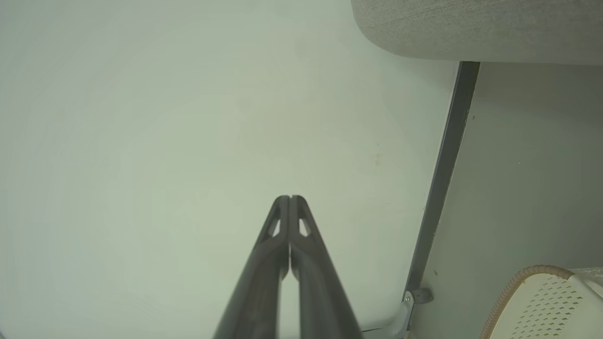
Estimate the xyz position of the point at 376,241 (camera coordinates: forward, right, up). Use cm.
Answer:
(74.6, 21.7, -21.3)

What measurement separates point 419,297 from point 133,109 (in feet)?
3.015

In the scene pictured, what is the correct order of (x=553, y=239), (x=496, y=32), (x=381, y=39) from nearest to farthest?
(x=496, y=32) → (x=381, y=39) → (x=553, y=239)

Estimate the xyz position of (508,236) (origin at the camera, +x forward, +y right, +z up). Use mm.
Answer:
(525, 436, -139)

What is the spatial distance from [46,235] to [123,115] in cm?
36.5

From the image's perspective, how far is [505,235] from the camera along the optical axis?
535 millimetres

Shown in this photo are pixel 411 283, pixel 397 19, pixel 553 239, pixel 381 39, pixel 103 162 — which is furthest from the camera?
pixel 411 283

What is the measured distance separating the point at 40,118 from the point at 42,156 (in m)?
0.081

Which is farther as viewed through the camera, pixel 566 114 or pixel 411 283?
pixel 411 283

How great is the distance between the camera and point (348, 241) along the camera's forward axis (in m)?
0.730

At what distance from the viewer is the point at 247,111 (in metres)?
0.546

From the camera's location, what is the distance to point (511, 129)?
0.523 metres

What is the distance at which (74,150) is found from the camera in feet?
1.697

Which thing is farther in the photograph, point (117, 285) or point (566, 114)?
point (117, 285)

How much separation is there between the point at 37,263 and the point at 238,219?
51.2 cm

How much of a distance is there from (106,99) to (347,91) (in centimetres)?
47.1

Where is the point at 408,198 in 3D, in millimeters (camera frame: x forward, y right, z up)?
(701, 290, -78)

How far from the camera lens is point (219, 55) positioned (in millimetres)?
499

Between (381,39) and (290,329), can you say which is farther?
(290,329)

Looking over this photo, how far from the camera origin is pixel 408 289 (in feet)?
2.778

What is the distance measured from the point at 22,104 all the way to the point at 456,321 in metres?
1.112

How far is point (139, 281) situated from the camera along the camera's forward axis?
67.0cm

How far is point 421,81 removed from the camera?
0.580 m
